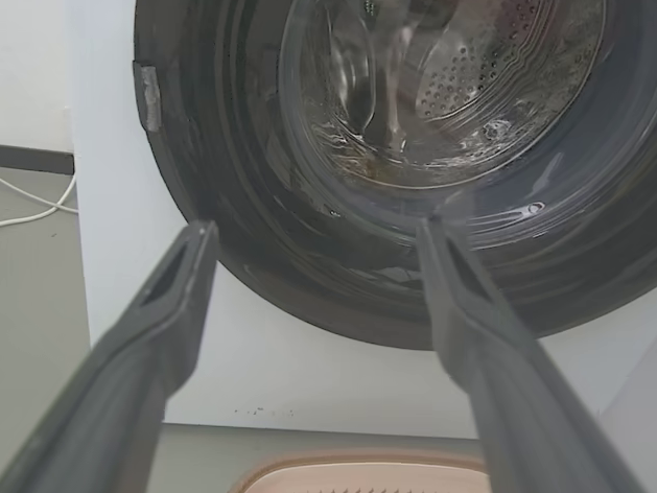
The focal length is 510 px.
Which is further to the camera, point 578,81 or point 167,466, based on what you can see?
point 167,466

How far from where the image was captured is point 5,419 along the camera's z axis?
650 millimetres

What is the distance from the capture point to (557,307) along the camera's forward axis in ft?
1.61

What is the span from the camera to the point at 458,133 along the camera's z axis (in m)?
0.49

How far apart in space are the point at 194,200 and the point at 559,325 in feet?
1.19

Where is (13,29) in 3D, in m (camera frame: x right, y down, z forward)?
(-0.605, -0.414, 0.935)

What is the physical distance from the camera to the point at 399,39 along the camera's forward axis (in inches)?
17.16

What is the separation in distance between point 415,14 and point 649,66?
0.630ft

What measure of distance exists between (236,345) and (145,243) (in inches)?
6.14

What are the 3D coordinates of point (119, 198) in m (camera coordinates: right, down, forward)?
(-0.182, -0.042, 0.444)

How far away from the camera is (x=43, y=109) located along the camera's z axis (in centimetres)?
103.7

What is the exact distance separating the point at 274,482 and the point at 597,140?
1.408 feet

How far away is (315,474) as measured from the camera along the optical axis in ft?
1.68

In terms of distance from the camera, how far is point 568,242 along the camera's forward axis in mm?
469

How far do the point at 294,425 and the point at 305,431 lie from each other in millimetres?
38

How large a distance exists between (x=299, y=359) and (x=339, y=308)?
122mm

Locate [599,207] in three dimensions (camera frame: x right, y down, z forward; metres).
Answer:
(0.240, -0.035, 0.450)

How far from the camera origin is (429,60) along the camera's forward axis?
451 mm

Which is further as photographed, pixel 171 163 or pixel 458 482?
pixel 458 482

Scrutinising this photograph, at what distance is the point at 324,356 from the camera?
0.58 metres
